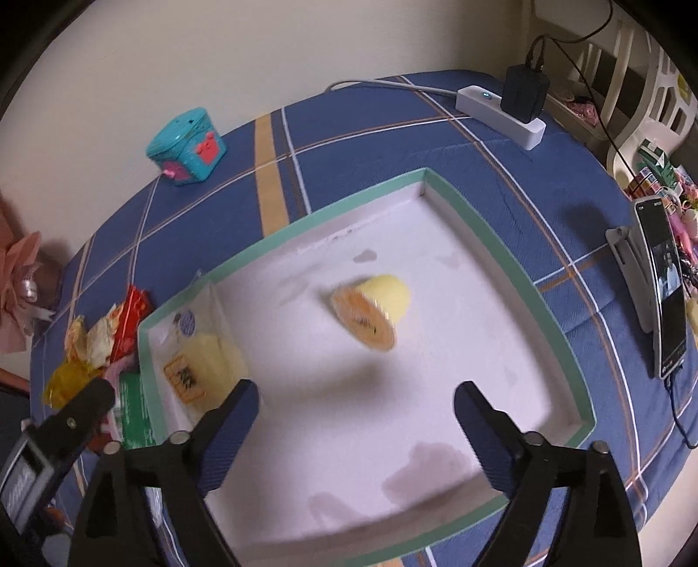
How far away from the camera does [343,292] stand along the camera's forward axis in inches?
6.28

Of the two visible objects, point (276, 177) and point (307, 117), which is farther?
point (307, 117)

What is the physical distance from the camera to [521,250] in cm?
18.3

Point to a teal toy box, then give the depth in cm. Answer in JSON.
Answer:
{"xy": [188, 146], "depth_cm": 23.3}

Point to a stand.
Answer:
(634, 282)

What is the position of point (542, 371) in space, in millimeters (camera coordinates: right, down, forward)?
(131, 44, 148)

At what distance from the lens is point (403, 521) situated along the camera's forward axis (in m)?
0.132

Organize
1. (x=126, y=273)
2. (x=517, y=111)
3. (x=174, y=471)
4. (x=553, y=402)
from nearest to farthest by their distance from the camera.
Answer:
1. (x=174, y=471)
2. (x=553, y=402)
3. (x=517, y=111)
4. (x=126, y=273)

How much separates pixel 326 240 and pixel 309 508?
0.202 metres

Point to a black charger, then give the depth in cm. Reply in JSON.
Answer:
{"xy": [506, 109], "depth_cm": 20.5}

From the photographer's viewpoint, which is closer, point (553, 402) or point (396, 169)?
point (553, 402)

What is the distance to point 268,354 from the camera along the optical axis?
0.186 metres

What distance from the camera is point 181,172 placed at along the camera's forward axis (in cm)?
26.4

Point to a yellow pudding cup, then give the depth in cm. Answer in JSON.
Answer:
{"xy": [371, 310], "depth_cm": 15.1}

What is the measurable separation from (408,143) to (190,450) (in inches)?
11.84

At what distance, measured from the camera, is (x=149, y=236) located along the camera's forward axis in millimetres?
267

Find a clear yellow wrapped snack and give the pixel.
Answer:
(196, 362)

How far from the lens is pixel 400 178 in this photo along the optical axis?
7.47 inches

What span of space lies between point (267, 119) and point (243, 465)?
1.405 ft

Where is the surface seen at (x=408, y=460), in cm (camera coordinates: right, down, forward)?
(3.5, 9.7, 14.7)

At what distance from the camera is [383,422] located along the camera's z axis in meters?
0.159

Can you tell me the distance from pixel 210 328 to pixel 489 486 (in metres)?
0.207
